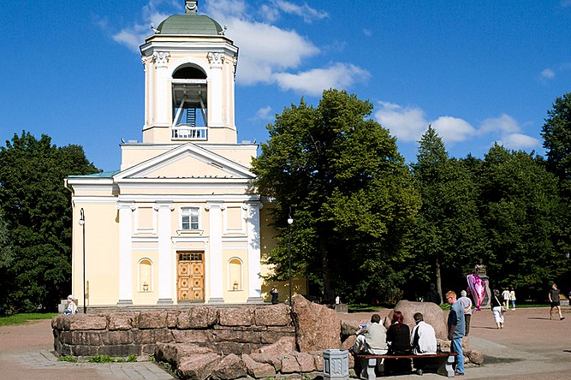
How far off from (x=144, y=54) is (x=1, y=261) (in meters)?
18.1

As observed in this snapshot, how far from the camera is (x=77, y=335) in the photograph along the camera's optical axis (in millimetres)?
19358

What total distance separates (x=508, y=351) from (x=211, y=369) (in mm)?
9005

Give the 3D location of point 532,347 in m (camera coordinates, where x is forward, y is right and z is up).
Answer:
(20.66, 7.43, -4.74)

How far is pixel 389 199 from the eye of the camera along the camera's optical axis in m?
39.3

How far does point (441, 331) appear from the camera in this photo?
58.8 ft

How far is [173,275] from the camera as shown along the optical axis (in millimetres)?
44495

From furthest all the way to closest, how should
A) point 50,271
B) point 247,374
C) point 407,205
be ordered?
point 50,271
point 407,205
point 247,374

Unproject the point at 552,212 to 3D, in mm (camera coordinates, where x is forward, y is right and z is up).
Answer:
(53726, 20954, -1776)

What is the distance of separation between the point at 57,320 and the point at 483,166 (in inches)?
1982

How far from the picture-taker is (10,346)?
2487 centimetres

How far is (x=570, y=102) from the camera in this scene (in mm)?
59014

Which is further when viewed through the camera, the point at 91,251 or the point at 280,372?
the point at 91,251

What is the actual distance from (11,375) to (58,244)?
4072 cm

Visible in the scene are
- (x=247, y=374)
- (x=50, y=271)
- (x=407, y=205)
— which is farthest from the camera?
(x=50, y=271)

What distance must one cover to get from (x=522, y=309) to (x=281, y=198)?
54.2 ft

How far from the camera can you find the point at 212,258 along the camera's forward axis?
4479cm

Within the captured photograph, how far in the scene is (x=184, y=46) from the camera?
47.4 metres

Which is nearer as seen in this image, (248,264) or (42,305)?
(248,264)

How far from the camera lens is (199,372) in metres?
14.8

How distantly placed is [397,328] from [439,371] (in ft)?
4.51

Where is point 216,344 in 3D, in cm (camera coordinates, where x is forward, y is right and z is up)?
(1911, -196, -437)

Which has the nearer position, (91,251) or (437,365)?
(437,365)
